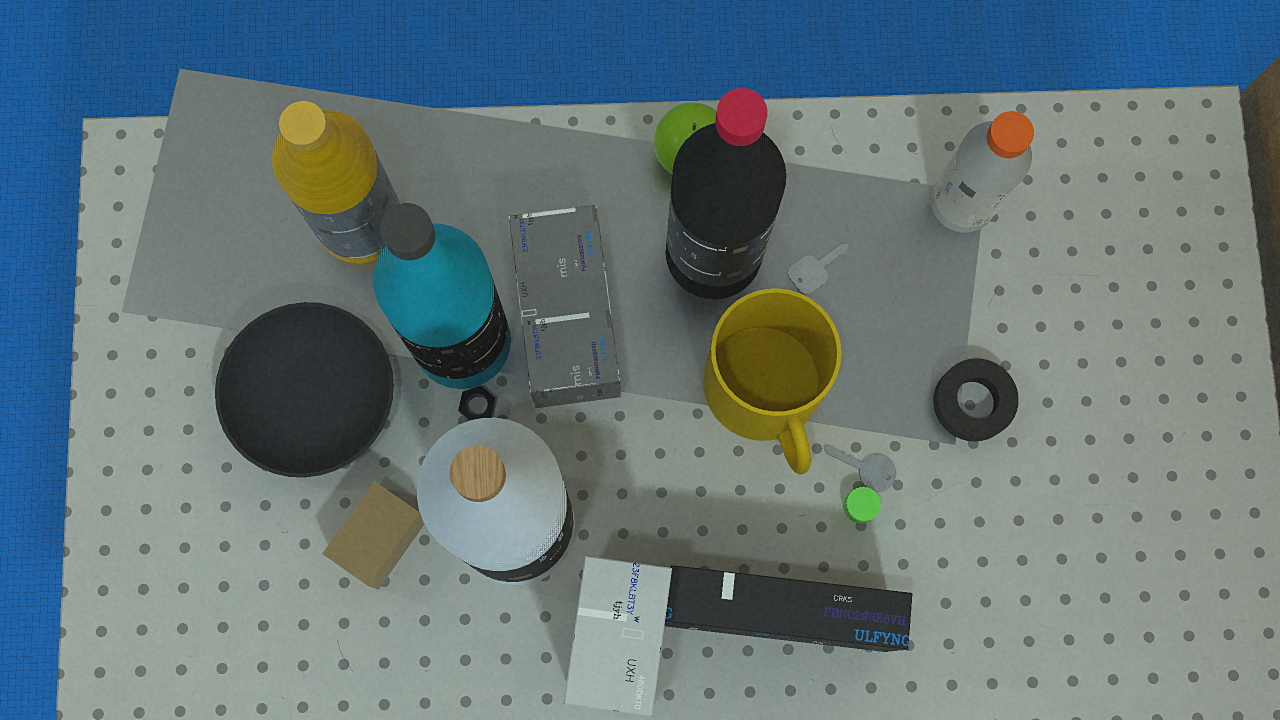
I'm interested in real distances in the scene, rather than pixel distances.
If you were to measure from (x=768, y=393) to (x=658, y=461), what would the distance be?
99mm

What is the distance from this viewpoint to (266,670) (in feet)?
3.666

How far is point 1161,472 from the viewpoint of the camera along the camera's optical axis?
3.783ft

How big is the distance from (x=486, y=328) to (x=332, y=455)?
18.7cm

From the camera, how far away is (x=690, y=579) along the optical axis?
3.407ft

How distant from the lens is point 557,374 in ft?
3.598

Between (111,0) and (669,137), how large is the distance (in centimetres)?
123.9

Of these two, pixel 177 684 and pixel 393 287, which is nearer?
pixel 393 287

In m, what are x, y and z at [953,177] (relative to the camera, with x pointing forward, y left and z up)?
(1.116, -0.232, 0.135)

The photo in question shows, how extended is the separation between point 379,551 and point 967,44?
1.308 m

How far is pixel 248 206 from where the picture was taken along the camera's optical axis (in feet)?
3.904

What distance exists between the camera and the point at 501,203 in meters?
1.192

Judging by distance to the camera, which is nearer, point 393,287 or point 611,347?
point 393,287

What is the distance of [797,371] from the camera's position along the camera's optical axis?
1162mm

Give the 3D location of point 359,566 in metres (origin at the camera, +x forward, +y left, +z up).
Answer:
(1.088, 0.202, -0.149)

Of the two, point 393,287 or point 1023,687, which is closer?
point 393,287

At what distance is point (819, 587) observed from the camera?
3.405 feet
